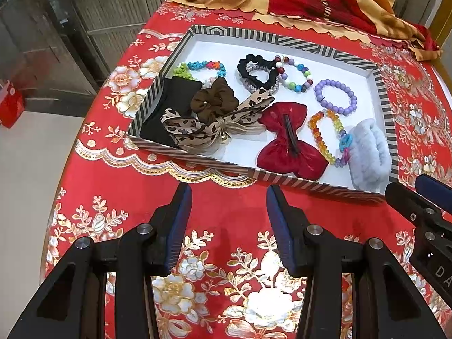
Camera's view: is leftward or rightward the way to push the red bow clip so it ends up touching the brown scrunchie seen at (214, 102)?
leftward
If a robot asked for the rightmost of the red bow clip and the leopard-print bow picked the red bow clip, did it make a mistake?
no
